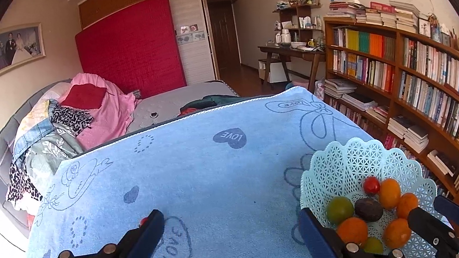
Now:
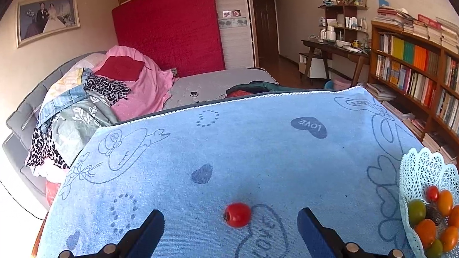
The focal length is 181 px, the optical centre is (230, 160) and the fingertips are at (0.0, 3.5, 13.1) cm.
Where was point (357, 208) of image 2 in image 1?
[266, 213]
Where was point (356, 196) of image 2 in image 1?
[267, 201]
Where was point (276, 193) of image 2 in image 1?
[187, 205]
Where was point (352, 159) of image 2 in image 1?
[268, 164]
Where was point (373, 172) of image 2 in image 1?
[293, 173]
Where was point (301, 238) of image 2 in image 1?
[205, 244]
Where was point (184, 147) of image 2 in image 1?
[121, 173]
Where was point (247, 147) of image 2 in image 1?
[168, 167]
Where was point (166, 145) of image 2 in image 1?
[108, 173]
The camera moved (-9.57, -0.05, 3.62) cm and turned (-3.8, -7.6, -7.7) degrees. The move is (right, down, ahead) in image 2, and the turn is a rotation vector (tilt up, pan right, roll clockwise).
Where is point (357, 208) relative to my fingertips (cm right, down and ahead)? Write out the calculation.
In image 1: (266, 213)
Lens distortion: too large to triangulate
Depth by eye ~ 18.5 cm
Right of the camera ~ 16.2 cm
Down from the camera ~ 6.1 cm
From the fingertips = (right, down, depth) - fingertips = (16.2, 6.1, 18.5) - (0.0, 3.5, 13.1) = (16.2, 2.6, 5.4) cm
Between the fingers? no
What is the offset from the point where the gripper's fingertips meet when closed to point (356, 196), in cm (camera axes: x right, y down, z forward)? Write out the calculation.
In image 1: (267, 201)
Lens distortion: too large to triangulate
Depth by eye ~ 19.7 cm
Right of the camera ~ 17.0 cm
Down from the camera ~ 4.9 cm
From the fingertips = (right, down, depth) - fingertips = (17.0, 4.9, 19.7) - (0.0, 3.5, 13.1) = (17.0, 1.4, 6.6) cm
Between the fingers? no
